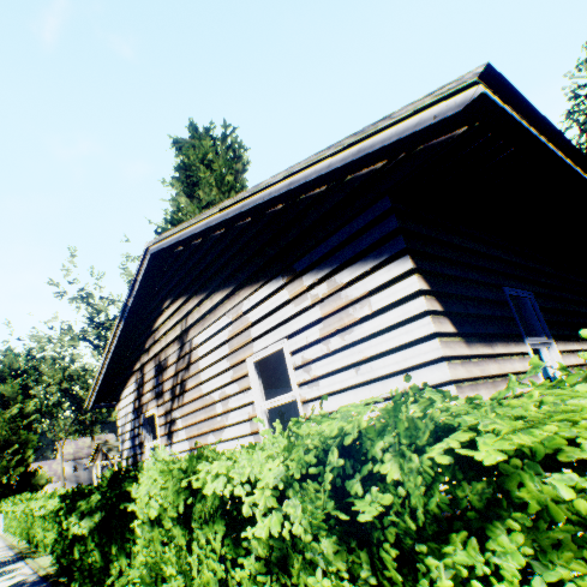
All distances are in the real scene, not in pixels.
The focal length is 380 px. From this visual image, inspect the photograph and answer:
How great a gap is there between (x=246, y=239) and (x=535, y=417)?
16.5 ft

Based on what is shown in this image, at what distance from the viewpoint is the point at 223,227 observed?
6.75 m

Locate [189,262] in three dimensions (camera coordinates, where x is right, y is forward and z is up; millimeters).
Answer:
(-2177, 7845, 628)

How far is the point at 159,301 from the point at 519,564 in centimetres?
852

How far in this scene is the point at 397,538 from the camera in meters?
2.24

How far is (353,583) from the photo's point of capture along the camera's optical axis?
252cm

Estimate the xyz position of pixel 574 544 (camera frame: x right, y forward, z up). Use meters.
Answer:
(1.06, 1.48, -0.96)

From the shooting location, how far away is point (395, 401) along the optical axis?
6.56ft

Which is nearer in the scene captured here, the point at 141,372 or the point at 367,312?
the point at 367,312

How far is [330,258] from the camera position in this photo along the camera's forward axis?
4.89 metres

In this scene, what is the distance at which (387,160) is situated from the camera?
4.39 metres

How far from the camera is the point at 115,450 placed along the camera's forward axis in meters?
41.0

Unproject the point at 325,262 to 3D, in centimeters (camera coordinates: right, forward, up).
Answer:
(39, 495, 38)

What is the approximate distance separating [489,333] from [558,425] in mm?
3199

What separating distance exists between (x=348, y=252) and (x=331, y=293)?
1.75 ft

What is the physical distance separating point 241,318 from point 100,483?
138 inches

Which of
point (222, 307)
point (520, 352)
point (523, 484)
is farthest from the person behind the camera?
point (222, 307)

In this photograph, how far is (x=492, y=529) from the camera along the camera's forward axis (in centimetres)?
162

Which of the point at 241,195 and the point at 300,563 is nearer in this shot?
the point at 300,563

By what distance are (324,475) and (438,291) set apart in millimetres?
2633

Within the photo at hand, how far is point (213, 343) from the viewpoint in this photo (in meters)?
6.91

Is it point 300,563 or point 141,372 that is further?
point 141,372

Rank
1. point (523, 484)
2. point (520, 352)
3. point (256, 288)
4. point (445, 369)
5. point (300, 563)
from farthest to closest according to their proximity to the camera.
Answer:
1. point (256, 288)
2. point (520, 352)
3. point (445, 369)
4. point (300, 563)
5. point (523, 484)
